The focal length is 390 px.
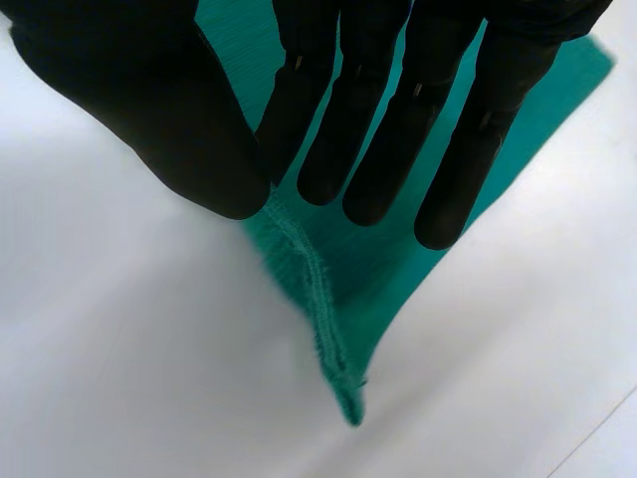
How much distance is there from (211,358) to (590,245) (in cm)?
24.7

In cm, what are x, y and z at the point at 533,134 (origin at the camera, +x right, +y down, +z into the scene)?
(14.9, -6.9, 26.5)

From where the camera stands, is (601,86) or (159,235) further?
(601,86)

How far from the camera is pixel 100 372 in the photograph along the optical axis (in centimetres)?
19.7

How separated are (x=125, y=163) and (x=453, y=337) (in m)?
0.206

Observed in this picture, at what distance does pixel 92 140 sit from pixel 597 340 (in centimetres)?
31.9

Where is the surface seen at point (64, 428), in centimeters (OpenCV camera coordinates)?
(-12.4, 9.5, 19.1)

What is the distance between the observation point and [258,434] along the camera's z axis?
204 mm

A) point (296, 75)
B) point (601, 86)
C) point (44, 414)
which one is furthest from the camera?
point (601, 86)

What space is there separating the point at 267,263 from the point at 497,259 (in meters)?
0.137

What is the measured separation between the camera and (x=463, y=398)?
0.726 feet

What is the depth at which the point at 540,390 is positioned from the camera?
0.750 feet

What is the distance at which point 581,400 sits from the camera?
0.761ft

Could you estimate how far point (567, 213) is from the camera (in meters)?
0.256

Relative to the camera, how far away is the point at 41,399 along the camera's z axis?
0.629ft

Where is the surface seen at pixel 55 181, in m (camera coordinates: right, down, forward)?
(-0.137, -0.029, 0.206)

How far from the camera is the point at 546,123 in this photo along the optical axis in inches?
10.58

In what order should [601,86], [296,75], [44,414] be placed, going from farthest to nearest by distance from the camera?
1. [601,86]
2. [44,414]
3. [296,75]

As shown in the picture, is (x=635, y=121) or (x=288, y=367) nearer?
(x=288, y=367)

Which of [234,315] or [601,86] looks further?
[601,86]

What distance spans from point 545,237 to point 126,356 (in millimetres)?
254

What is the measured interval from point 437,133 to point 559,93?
114 mm

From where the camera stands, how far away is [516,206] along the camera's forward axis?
247 mm
